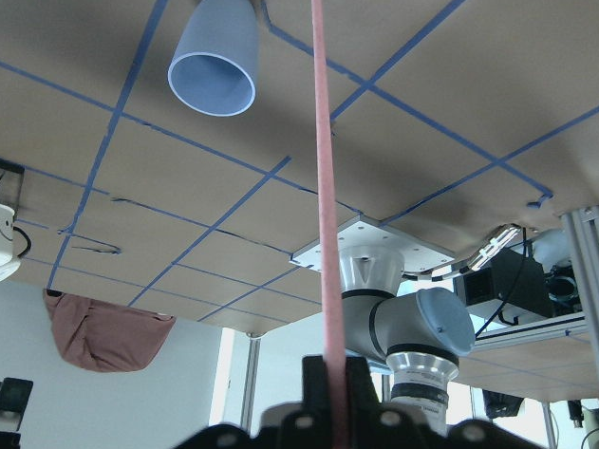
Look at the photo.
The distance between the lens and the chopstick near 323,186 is 18.5 cm.
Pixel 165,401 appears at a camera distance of 228.5 cm.
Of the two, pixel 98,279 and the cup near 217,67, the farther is pixel 98,279.
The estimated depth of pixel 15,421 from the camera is 46.5 cm.
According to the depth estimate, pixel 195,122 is 60.9 cm from the camera.
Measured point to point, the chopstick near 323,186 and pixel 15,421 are 47.5 cm apart.
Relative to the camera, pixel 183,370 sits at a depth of 237.6 cm.
